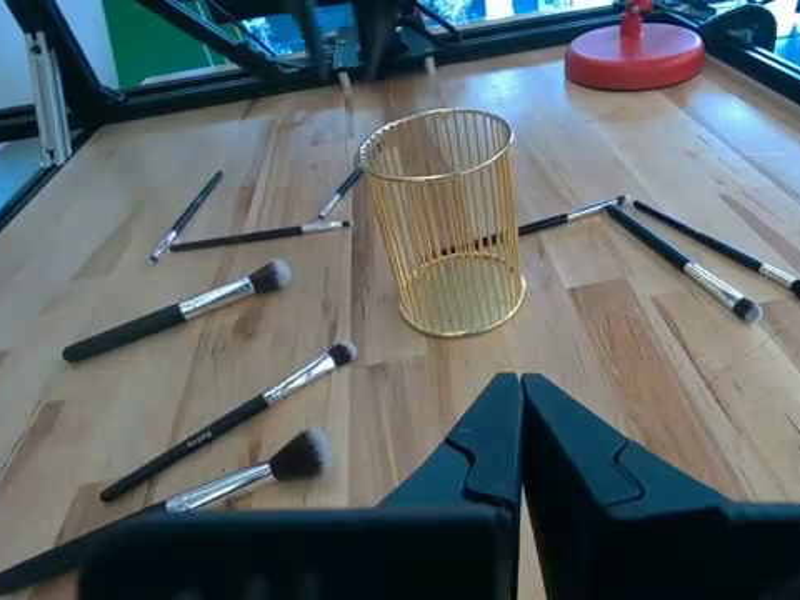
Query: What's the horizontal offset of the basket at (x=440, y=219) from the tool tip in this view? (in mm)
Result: 27mm left
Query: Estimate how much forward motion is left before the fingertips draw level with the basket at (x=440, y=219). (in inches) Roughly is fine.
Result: 7in
